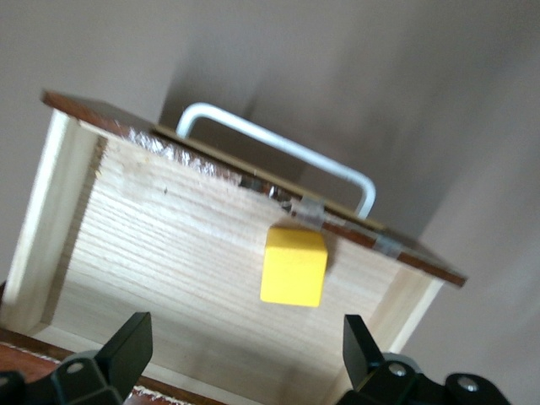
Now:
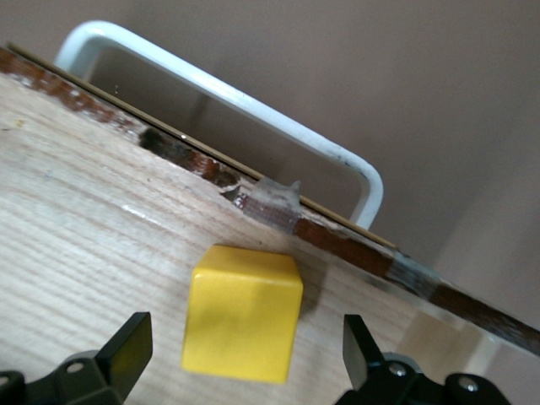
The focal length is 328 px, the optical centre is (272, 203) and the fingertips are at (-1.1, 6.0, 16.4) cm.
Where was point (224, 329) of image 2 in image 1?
[283, 279]
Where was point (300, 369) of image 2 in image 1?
[327, 300]
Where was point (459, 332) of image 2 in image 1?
[421, 277]
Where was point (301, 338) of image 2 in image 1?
[327, 282]
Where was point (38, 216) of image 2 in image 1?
[162, 215]
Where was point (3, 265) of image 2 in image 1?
[144, 245]
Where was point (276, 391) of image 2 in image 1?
[312, 314]
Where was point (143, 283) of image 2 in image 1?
[227, 252]
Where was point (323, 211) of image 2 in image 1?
[337, 210]
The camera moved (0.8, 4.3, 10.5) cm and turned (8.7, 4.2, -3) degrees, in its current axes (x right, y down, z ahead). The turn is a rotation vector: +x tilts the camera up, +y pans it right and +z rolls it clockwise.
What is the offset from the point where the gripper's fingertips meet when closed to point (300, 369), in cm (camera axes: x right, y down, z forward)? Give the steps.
In image 1: (327, 300)
Lens distortion: small
Without the rotation = (327, 300) rotated by (-8.7, -4.2, 3) degrees = (298, 358)
Disparity in y = 358 - 369 = -11 px
Pixels from centre = 358 - 203 = 155 px
Depth = (focal length * move down - pixels from centre * move ahead) / disparity = (328 * 4.3 - 155 * 10.5) / (-11) = (1410.4 - 1627.5) / (-11) = -217.1 / (-11) = 19.7 cm
Right of the camera = (x - centre x) * depth / focal length = (300 - 272) * 19.7 / 328 = 1.7 cm
Down from the camera = (y - centre y) * depth / focal length = (369 - 203) * 19.7 / 328 = 10.0 cm
From the fingertips = (right, down, depth) - fingertips = (1.7, 10.0, 19.7) - (-1.1, 6.0, 16.4) = (2.8, 4.0, 3.3) cm
Between the fingers? no
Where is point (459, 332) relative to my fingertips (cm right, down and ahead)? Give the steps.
In image 1: (421, 277)
Lens distortion: small
Without the rotation = (421, 277) rotated by (-8.7, -4.2, 3) degrees = (394, 336)
Disparity in x = 394 - 459 = -65 px
Pixels from centre = 394 - 272 = 122 px
Depth = (focal length * move right - pixels from centre * move ahead) / disparity = (328 * 0.8 - 122 * 10.5) / (-65) = (262.4 - 1281) / (-65) = -1018.6 / (-65) = 15.7 cm
Right of the camera ~ 9.1 cm
Down from the camera ~ 6.3 cm
From the fingertips = (right, down, depth) - fingertips = (9.1, 6.3, 15.7) - (-1.1, 6.0, 16.4) = (10.2, 0.3, -0.7) cm
Between the fingers? no
